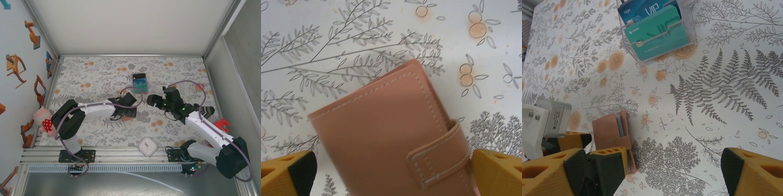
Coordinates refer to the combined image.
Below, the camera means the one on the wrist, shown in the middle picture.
* **lateral and vertical gripper move to the card holder @ (383, 139):** 0.5 cm left, 1.4 cm up.
